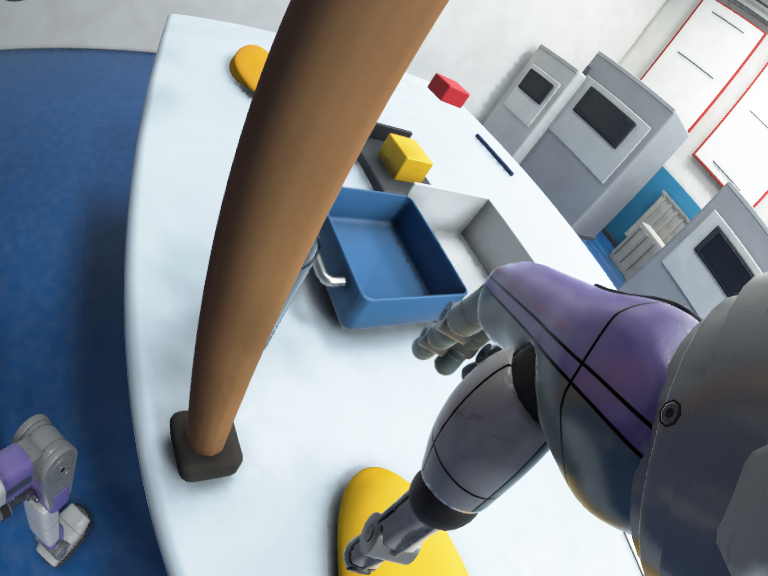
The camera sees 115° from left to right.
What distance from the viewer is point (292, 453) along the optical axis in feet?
0.886

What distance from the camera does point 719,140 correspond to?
2.742 meters

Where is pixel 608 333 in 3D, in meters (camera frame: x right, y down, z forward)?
(0.042, 0.009, 0.063)

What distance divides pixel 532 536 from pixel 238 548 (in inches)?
10.96

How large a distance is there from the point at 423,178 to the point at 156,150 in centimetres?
39.9

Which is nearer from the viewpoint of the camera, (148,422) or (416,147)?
(148,422)

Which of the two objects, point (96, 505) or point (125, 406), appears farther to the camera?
point (125, 406)

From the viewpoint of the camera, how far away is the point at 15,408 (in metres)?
0.643

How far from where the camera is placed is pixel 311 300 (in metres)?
0.376

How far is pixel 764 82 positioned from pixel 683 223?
6.386 ft

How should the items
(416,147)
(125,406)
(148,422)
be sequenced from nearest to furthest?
(148,422), (416,147), (125,406)

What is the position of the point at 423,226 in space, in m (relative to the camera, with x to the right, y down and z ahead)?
(0.047, -0.073, 0.453)

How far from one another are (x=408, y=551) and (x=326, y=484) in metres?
0.177

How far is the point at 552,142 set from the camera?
325.2 cm

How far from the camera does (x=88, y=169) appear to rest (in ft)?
3.997

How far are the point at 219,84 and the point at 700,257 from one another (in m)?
3.183

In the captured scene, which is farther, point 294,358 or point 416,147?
point 416,147

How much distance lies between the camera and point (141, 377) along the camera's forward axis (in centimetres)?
24.6

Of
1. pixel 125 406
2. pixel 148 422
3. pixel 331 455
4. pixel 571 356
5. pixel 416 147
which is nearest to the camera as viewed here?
pixel 571 356

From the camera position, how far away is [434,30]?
2.750 meters

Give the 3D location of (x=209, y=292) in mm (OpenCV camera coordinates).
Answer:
(-49, 1, 100)

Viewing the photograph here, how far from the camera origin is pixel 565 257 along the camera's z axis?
78.0cm

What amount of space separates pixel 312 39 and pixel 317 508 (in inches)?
11.29
